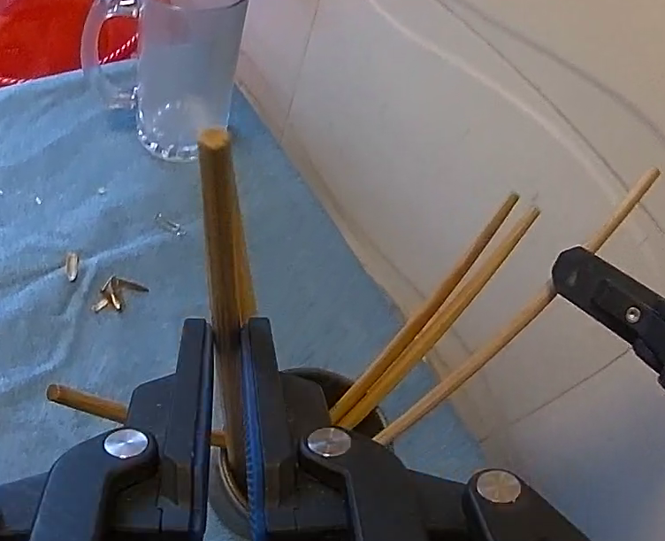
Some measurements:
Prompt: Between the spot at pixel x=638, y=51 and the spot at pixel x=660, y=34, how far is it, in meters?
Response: 0.020

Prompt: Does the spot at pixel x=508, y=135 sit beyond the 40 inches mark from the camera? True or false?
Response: False.

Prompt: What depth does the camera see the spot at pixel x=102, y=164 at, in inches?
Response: 16.1

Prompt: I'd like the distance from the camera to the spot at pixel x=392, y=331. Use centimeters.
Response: 40.8

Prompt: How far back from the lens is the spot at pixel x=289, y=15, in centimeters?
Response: 58.0

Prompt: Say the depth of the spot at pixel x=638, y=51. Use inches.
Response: 11.4

